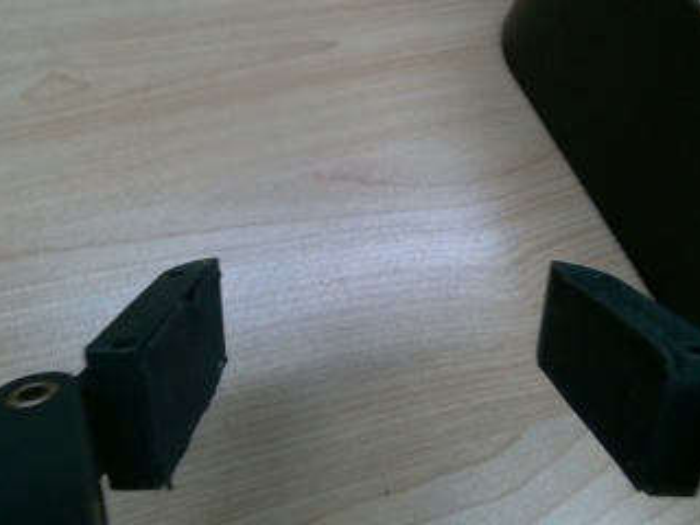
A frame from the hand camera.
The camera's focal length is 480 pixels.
Prompt: the depth at the surface at (x=329, y=79)?
Response: Roughly 17.6 cm from the viewpoint.

Prompt: In this picture, how far from the camera is the surface at (x=250, y=224)?
Response: Maybe 14.9 cm.

Prompt: what is distance between the surface at (x=250, y=224) and the surface at (x=639, y=173)
Response: Around 12.2 cm, point to point.

